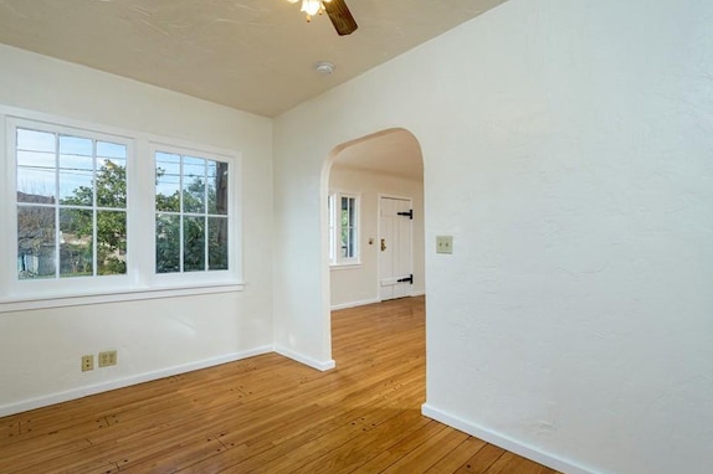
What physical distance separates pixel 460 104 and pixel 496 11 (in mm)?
519

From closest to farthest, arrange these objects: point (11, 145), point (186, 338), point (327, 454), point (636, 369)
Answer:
1. point (636, 369)
2. point (327, 454)
3. point (11, 145)
4. point (186, 338)

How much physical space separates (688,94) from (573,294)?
98cm

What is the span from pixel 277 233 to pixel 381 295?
3540mm

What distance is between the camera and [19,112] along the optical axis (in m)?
2.40

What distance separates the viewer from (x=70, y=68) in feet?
8.47

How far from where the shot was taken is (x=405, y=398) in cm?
266

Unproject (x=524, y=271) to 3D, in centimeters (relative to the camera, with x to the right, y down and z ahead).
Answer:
(92, 19, 198)

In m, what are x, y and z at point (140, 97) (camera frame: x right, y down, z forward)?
(-1.80, -1.16, 2.92)

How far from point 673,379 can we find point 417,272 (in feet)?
19.6

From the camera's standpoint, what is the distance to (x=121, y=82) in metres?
2.81

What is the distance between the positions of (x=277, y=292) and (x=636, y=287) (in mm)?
2976

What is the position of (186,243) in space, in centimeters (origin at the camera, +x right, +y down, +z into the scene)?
(-158, 6, 326)

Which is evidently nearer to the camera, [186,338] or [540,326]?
[540,326]

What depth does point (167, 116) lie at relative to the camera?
121 inches

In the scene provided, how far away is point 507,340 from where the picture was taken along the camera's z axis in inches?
80.6

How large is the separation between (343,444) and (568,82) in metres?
2.31

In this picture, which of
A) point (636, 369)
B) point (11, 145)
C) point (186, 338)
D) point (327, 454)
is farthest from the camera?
point (186, 338)

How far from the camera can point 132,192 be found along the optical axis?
9.52 ft

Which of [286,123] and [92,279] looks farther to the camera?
[286,123]

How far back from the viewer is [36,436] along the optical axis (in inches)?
83.2

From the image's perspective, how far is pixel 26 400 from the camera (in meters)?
2.41

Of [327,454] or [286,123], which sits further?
[286,123]
